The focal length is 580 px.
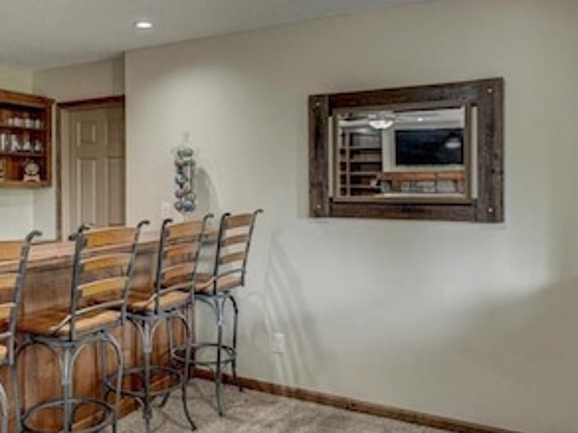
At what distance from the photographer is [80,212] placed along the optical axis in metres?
5.01

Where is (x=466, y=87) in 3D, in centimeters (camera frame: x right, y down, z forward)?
(96, -72, 331)

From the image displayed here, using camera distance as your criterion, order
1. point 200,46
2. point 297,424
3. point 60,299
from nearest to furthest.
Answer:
point 60,299 < point 297,424 < point 200,46

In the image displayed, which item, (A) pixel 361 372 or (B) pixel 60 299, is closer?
(B) pixel 60 299

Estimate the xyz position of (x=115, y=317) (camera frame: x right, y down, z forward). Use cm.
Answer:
(-81, 47, 267)

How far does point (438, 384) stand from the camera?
349cm

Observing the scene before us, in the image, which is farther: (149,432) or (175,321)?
(175,321)

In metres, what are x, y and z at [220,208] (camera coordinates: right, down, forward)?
(-0.50, -0.06, 4.09)

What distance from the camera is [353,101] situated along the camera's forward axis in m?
3.59

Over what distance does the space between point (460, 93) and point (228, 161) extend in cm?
157

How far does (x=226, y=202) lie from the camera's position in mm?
4069

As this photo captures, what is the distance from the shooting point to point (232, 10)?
11.3 feet

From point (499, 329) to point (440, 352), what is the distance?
35cm

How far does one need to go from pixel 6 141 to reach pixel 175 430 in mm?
2881

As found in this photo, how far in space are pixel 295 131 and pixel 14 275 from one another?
218cm

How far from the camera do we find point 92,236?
2424mm

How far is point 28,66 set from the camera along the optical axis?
4.89 metres

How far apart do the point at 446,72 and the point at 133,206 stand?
2468mm

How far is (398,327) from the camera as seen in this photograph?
3.57m

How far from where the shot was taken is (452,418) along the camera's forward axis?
11.4 feet

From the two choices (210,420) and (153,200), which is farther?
(153,200)

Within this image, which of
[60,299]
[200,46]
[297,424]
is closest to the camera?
[60,299]

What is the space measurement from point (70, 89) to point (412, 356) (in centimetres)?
352
